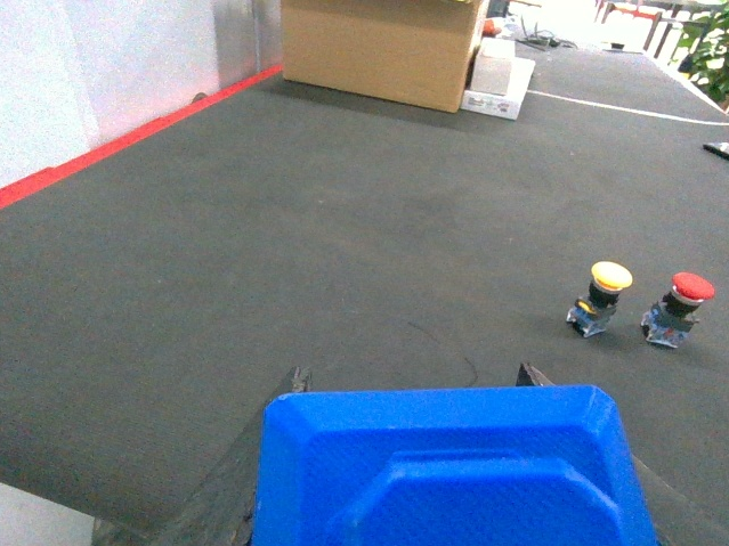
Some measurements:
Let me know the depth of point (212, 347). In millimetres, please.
I'd estimate 442 millimetres.
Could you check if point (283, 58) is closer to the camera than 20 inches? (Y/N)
N
